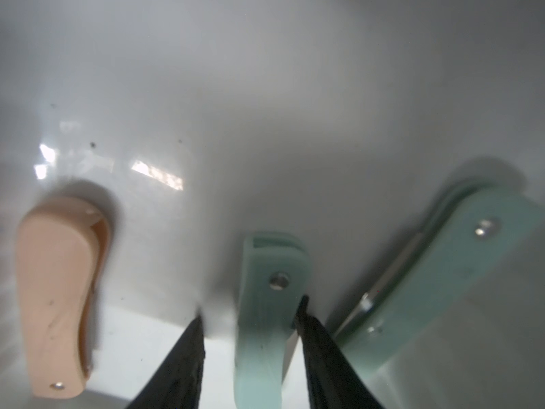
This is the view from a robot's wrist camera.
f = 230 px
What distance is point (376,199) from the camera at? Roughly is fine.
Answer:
7 cm.
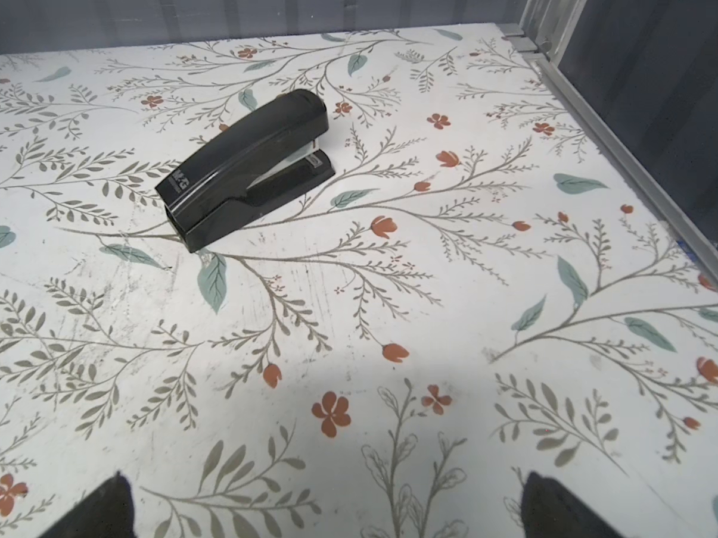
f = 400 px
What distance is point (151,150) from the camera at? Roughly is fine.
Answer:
27 cm.
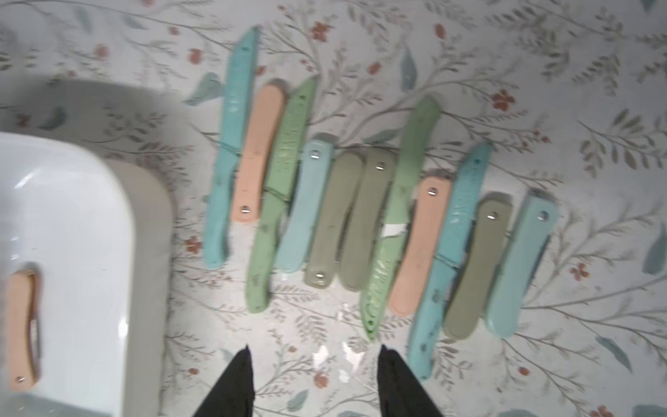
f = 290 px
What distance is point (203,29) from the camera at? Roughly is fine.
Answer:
22 cm.
